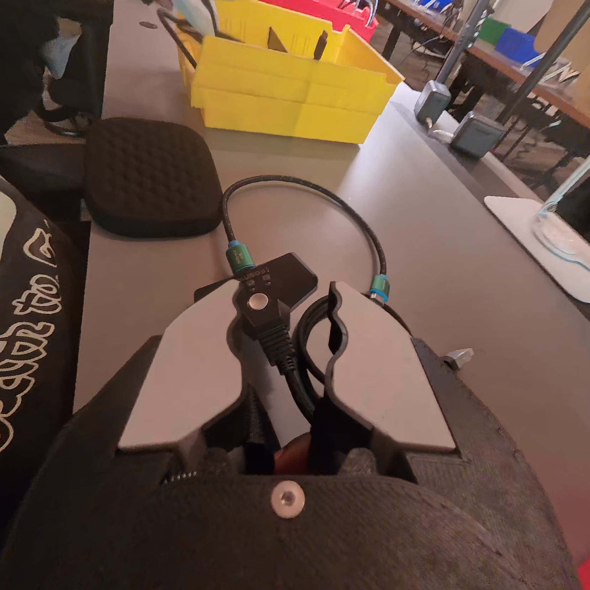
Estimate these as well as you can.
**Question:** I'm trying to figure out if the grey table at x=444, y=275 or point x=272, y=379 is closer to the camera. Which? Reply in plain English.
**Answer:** point x=272, y=379

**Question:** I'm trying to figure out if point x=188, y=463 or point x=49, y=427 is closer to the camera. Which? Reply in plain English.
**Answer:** point x=188, y=463

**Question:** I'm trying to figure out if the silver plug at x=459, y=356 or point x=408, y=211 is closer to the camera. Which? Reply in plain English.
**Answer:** the silver plug at x=459, y=356

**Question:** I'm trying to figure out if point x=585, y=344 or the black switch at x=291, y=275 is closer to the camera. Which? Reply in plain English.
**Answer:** the black switch at x=291, y=275

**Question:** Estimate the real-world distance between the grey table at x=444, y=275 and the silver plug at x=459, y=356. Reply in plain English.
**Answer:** Best guess: 13.0 centimeters.

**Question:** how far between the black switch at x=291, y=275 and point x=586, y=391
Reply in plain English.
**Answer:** They're about 34.1 centimeters apart.

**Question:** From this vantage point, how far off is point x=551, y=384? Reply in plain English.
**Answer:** Roughly 29.7 centimeters from the viewpoint.

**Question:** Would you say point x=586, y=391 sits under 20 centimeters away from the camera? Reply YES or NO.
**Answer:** NO

